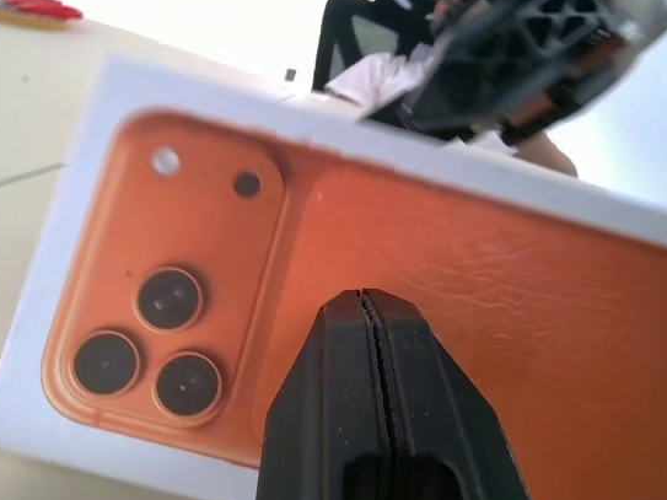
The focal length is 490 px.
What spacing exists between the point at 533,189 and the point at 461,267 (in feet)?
0.095

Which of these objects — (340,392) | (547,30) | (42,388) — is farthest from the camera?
(547,30)

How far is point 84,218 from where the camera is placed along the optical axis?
0.105 meters

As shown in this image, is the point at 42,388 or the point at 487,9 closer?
the point at 42,388

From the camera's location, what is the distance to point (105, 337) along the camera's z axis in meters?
0.103

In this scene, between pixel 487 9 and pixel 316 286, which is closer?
pixel 316 286

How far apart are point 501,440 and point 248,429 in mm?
60

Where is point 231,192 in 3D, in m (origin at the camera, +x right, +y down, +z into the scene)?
(-0.023, -0.013, 0.109)

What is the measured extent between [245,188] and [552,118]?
0.377ft

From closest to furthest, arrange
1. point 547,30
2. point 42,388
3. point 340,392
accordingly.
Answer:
point 340,392 → point 42,388 → point 547,30

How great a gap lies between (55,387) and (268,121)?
7.6cm

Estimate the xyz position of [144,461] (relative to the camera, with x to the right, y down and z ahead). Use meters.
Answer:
(-0.041, 0.046, 0.102)

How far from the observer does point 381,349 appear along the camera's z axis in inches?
2.76

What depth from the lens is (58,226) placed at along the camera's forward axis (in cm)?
10.5

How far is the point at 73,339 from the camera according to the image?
103mm

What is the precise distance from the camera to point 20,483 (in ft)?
0.333

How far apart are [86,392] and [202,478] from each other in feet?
0.103

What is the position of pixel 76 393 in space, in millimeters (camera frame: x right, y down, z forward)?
(-56, 31, 102)

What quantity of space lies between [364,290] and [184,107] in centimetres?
6.0

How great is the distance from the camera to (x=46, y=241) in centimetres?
10.6

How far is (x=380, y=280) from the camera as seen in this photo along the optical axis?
0.357 feet

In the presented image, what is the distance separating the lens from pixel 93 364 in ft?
0.335
